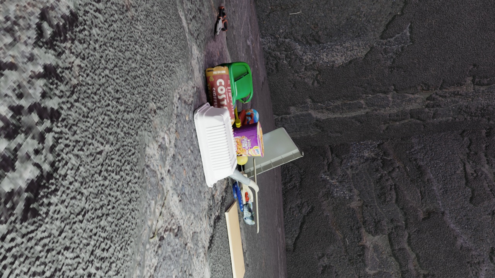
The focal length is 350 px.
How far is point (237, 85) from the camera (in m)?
0.931
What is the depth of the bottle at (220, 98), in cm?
87.8
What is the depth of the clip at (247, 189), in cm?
113.3
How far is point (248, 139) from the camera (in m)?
1.023
